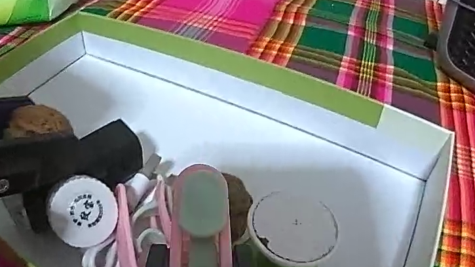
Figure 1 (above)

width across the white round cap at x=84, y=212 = 2.7 centimeters
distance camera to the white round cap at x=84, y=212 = 14.6 centimeters
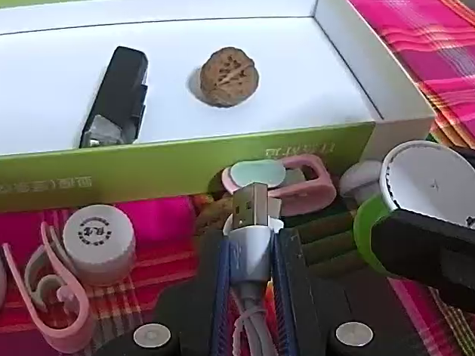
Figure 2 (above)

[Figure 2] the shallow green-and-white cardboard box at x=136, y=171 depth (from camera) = 18.1 centimeters
